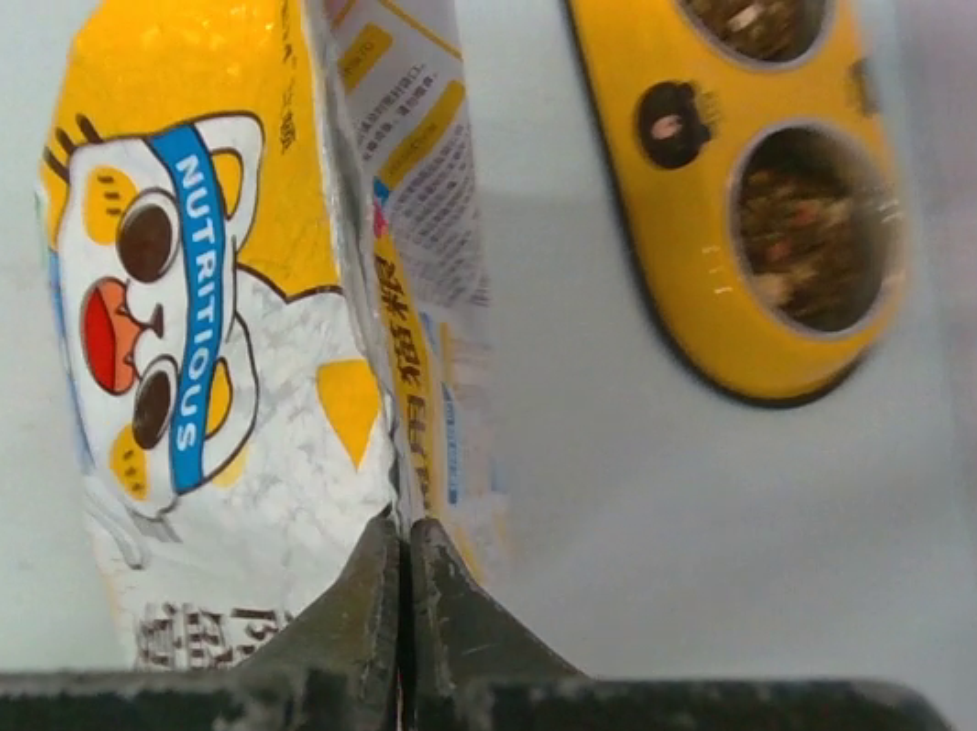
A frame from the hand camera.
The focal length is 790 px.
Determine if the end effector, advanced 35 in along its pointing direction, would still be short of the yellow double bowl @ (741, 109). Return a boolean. False
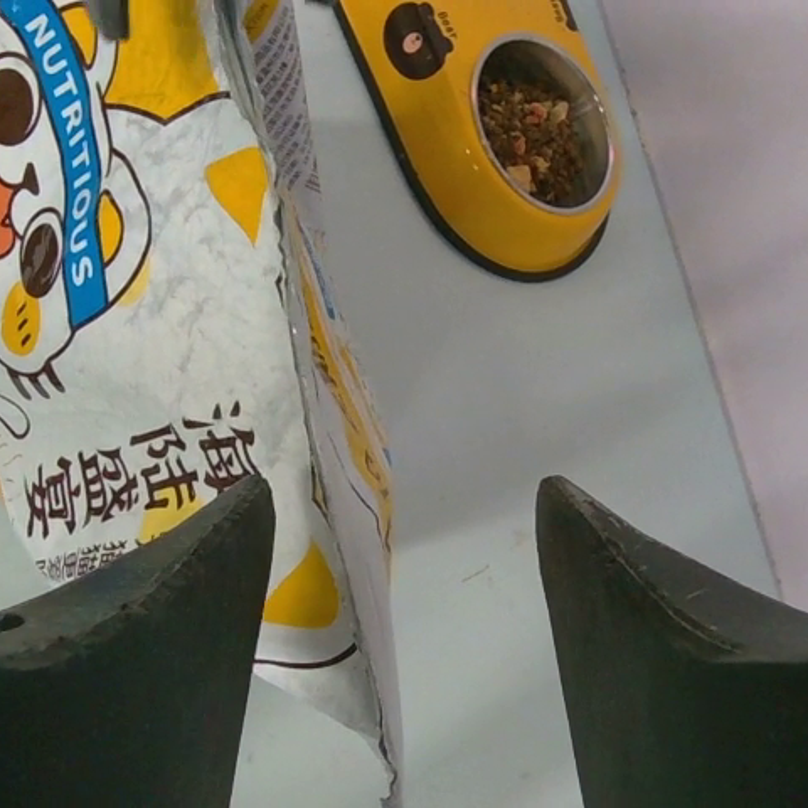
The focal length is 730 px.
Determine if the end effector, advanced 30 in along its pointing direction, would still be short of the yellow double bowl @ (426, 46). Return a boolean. False
